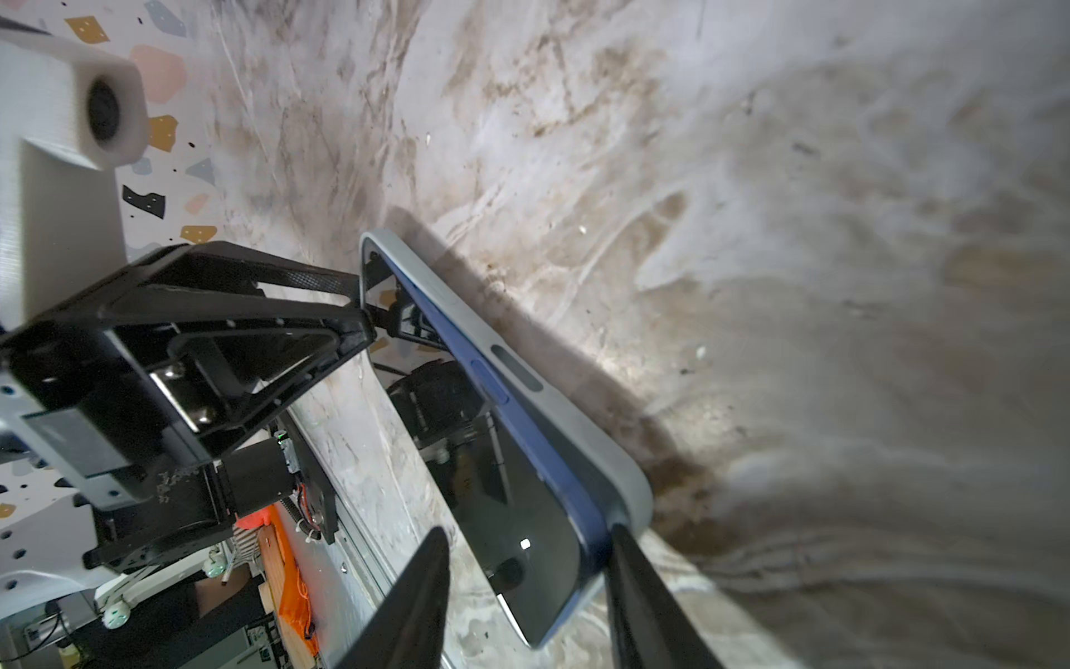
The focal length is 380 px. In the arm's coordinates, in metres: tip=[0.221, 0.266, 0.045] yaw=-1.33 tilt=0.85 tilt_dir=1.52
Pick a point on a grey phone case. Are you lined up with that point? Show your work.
Grey phone case: at (578, 428)
Where the gripper would land if lowered straight down: (536, 536)
Error right in the picture ≈ 0.000 m
Error up in the picture ≈ 0.024 m
Picture right, in the arm's axes = (cos(yaw), sin(yaw)) = (cos(-1.33), sin(-1.33)) = (0.238, -0.971)
Picture up, in the arm's axes = (-sin(yaw), cos(yaw)) = (0.971, 0.238)
Move = error right × picture right + error up × picture up = 0.000 × (0.238, -0.971) + 0.024 × (0.971, 0.238) = (0.023, 0.006) m
Goal = tip + move = (0.221, 0.266) + (0.023, 0.006) = (0.244, 0.272) m
Distance to move = √(0.023² + 0.006²) = 0.024 m
Lined up (within 0.02 m)? 0.024 ≥ 0.02, so no
